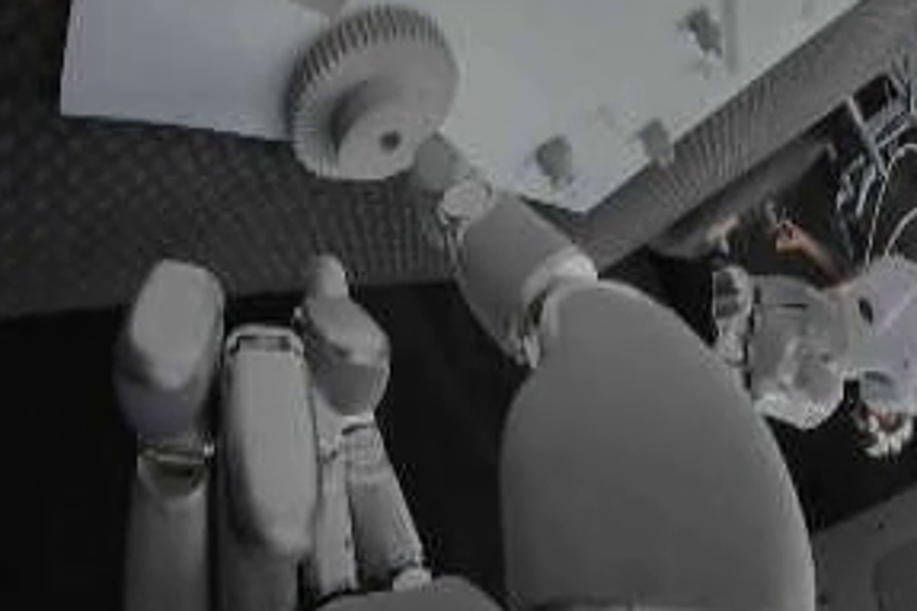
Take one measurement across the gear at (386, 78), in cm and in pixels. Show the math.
True size: about 6.0 cm
Opposite edges: (301, 164), (439, 26)
Size in the image = sqrt((439 - 301)^2 + (164 - 26)^2) = 195 px
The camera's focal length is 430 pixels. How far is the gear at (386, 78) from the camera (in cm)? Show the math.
Distance from the camera = focal length * true size / size in the image = 430 * 6.0 / 195 = 13.2 cm
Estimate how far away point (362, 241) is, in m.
0.261
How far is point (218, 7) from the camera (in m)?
0.095
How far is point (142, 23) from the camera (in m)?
0.086
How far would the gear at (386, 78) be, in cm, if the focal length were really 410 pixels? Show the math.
Distance from the camera = focal length * true size / size in the image = 410 * 6.0 / 195 = 12.6 cm
